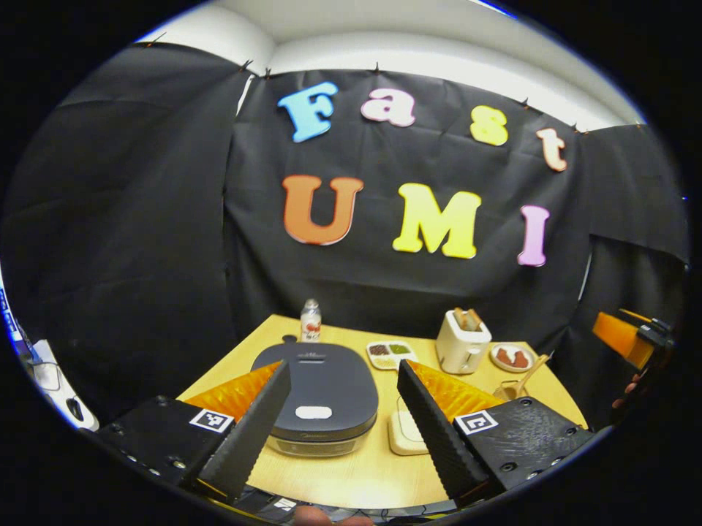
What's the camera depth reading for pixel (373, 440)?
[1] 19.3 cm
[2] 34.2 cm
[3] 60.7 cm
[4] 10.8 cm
[2] 34.2 cm
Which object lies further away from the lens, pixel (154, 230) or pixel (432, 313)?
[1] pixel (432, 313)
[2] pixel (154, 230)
[1] pixel (432, 313)
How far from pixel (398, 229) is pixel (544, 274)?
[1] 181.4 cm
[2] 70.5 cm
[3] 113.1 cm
[2] 70.5 cm
